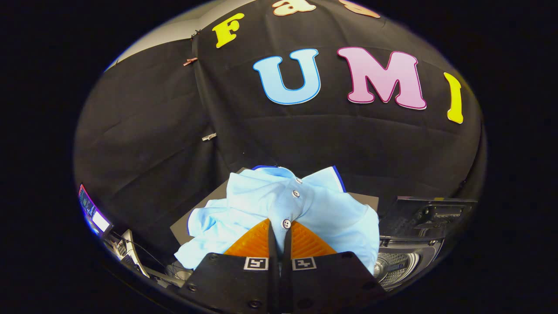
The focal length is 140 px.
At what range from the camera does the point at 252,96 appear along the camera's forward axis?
74.9 cm

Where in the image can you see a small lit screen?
[99, 220]

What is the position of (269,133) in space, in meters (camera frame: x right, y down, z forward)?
(-0.088, -0.187, 0.881)

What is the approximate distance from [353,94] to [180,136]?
3.718ft

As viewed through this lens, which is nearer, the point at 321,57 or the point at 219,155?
the point at 321,57

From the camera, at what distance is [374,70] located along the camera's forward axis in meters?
0.378

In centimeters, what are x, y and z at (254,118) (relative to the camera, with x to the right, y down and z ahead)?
(-18.0, -29.5, 85.1)

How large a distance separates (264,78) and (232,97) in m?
0.293

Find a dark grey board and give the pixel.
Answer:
[180, 228]

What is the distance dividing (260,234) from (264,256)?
0.032m

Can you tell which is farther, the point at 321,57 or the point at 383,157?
the point at 383,157

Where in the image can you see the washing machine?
(400,261)

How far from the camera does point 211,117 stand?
95.9 centimetres

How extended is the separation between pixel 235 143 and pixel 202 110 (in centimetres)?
43.4

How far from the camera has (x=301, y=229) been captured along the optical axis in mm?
114

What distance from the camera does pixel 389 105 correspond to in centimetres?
45.2

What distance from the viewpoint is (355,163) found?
73.1 cm

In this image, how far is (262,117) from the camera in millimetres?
820

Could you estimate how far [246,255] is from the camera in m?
0.071

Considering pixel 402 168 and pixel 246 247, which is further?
pixel 402 168

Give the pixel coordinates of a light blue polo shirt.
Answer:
[261, 205]
